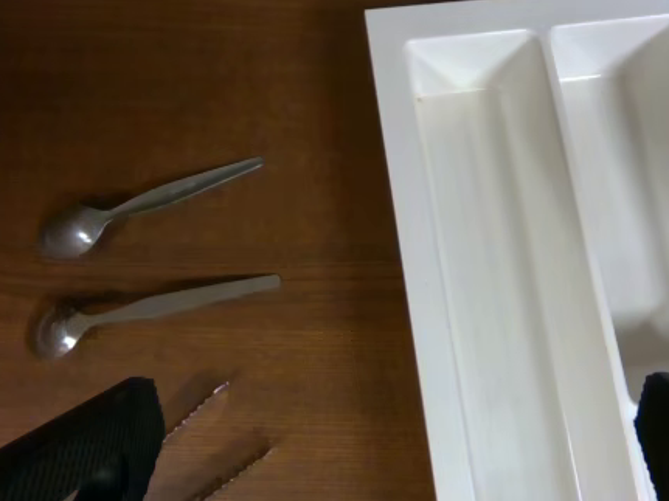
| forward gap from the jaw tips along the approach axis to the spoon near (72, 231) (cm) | 17 |
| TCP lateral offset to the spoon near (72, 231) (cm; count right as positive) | -18 |
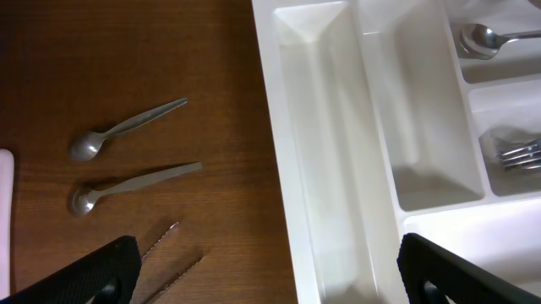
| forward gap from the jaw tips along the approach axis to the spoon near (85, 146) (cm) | 17 |
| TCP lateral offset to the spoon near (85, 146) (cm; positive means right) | -18 |
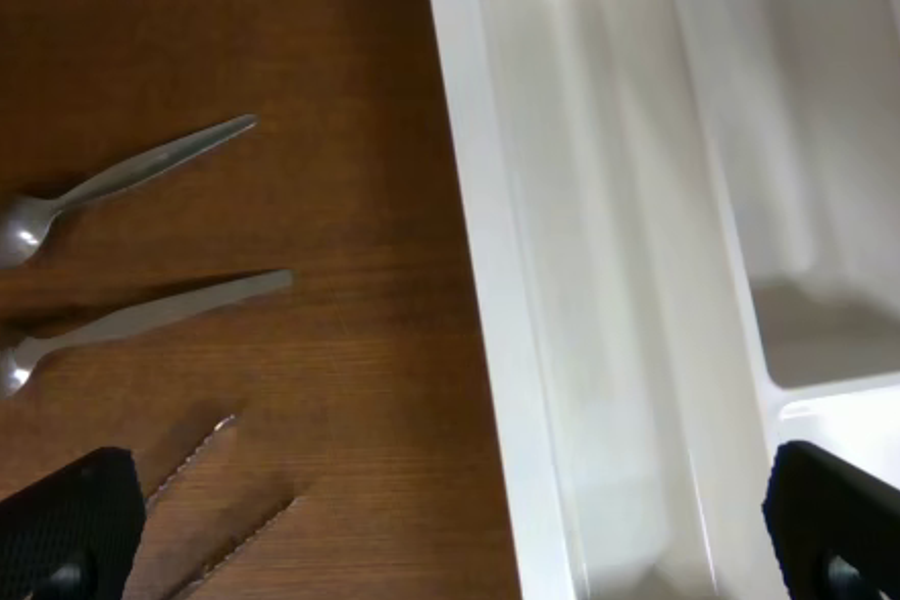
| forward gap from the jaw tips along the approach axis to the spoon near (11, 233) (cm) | 17 |
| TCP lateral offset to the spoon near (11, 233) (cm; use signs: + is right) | -18 |
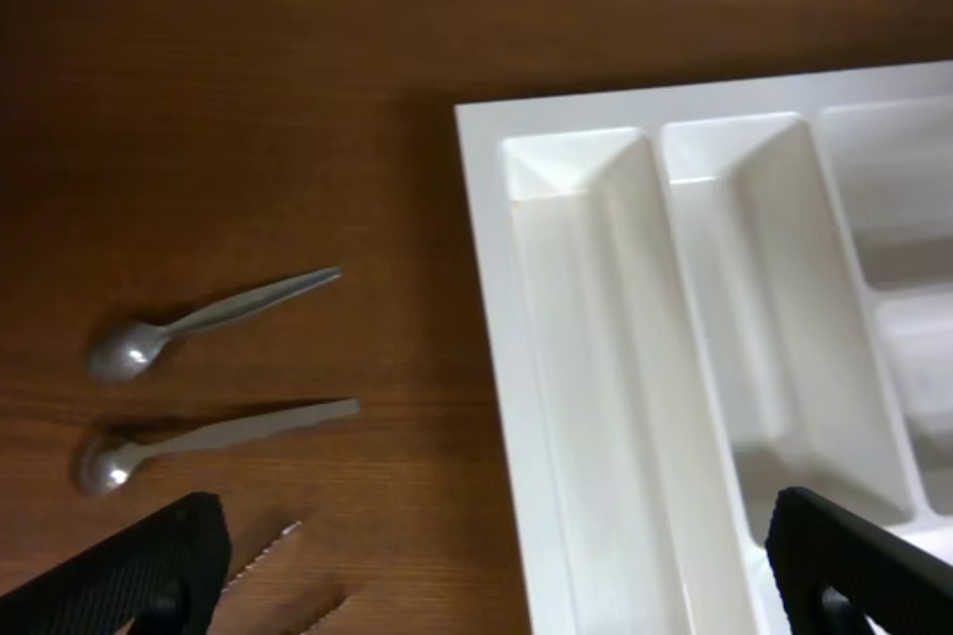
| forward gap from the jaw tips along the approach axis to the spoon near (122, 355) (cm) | 17 |
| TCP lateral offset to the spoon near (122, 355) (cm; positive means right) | -18 |
